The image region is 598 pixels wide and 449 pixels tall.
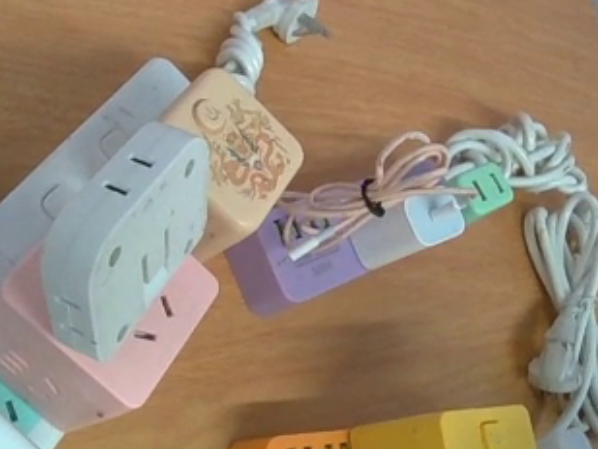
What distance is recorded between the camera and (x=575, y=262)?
553mm

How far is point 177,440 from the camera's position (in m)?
0.340

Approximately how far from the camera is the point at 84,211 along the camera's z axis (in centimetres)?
19.6

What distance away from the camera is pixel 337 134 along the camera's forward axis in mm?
475

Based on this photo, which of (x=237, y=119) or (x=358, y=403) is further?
(x=358, y=403)

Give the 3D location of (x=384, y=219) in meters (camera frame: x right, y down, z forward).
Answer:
(0.042, -0.003, 0.387)

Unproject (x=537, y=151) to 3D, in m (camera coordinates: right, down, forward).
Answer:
(0.166, -0.051, 0.541)

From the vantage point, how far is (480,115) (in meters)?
0.585

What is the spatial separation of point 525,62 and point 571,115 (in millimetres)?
65

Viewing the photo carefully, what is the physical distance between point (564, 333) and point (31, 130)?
0.356m

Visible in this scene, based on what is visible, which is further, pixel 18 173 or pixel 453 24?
pixel 453 24

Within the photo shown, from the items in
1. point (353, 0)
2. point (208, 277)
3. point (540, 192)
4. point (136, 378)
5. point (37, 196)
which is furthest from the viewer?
point (540, 192)

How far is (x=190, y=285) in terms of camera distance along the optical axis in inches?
10.41

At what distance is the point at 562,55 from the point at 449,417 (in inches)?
19.08

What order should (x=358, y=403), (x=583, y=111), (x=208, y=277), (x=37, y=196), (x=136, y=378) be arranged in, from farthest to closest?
1. (x=583, y=111)
2. (x=358, y=403)
3. (x=37, y=196)
4. (x=208, y=277)
5. (x=136, y=378)

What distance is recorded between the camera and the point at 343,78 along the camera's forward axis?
0.497 m

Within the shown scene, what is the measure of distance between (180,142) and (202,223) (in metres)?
0.043

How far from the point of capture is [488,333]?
1.644 feet

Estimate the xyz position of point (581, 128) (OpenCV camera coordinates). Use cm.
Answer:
(24.7, -8.5, 67.7)

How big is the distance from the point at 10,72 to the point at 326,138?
0.195 m

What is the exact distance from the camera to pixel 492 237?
1.774ft

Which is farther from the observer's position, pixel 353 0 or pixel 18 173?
pixel 353 0

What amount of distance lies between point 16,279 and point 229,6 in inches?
10.85
